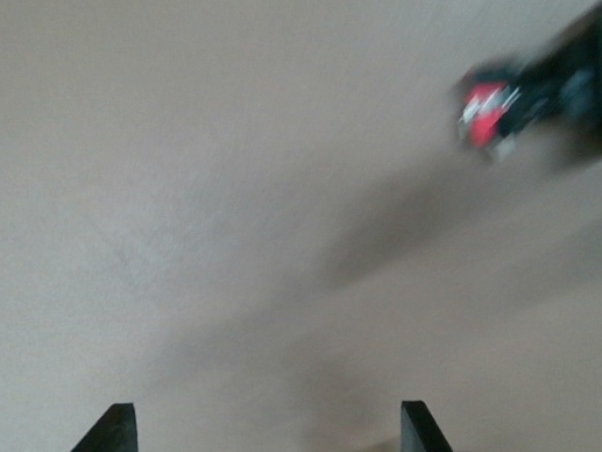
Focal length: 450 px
**Question:** Depth estimate for the spot at column 516, row 122, please. Measure in cm.
**Answer:** 16.7 cm

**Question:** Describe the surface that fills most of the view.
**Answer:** It is a plain, pale greyish-beige surface with soft shadows across it.

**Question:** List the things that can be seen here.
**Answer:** Two dark gripper fingertips and a blurry dark object with a red and white part are in view over a pale surface.

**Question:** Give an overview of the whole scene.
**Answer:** A mostly bare, pale surface fills the view, with soft dark shadows running across it. A blurry dark object with a red and white part reaches in from the upper right edge. The tips of two dark gripper fingers show along the bottom edge.

